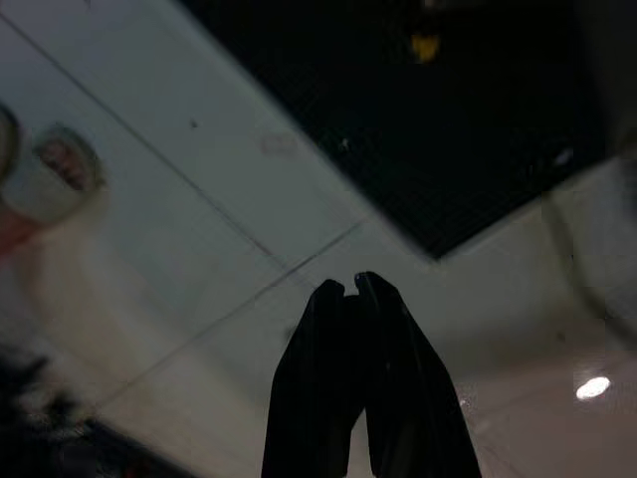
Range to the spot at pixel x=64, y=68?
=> 532 mm
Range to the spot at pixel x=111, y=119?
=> 545 mm
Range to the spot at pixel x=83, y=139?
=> 563 mm
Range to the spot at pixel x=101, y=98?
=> 532 mm
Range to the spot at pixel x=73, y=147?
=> 567 mm
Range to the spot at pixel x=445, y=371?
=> 79 mm
